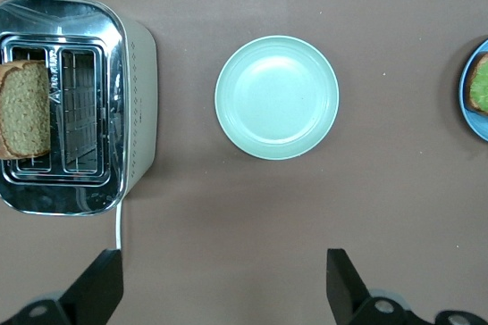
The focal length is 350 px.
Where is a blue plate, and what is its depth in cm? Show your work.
Pixel: (277, 96)
Endpoints: (233, 141), (320, 53)
Apparent size = √((320 - 233)² + (141 - 53)²) = 124 px
True size ≈ 19.8 cm
Distance from the camera = focal length · true size / apparent size = 350 · 19.8 / 124 = 55.9 cm
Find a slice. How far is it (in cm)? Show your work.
Pixel: (13, 101)
Endpoints: (13, 62), (16, 158)
Apparent size = √((16 - 13)² + (158 - 62)²) = 96 px
True size ≈ 10.0 cm
Distance from the camera = focal length · true size / apparent size = 350 · 10.0 / 96 = 36.5 cm
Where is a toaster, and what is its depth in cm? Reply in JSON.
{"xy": [98, 56], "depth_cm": 37.9}
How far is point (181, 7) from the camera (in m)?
0.549
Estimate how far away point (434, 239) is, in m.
0.632
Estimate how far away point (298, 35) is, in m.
0.565
